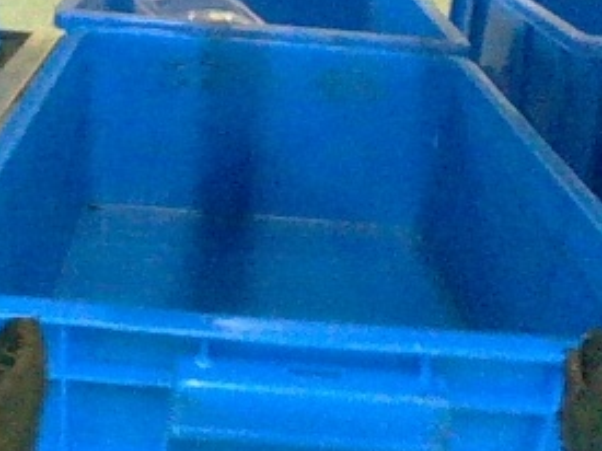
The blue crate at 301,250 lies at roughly 724 mm from the camera.
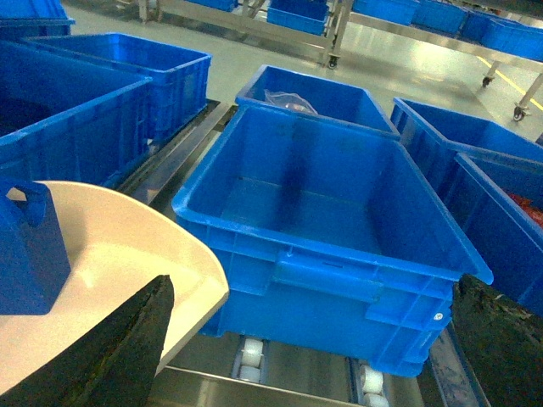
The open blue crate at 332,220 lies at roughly 675 mm from the camera.
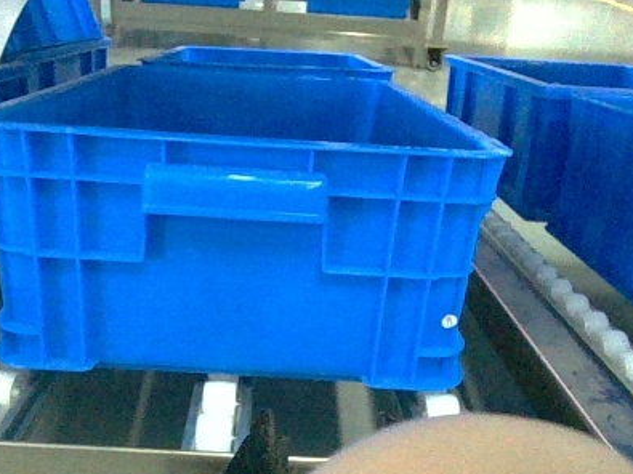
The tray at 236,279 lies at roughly 391 mm from the camera.
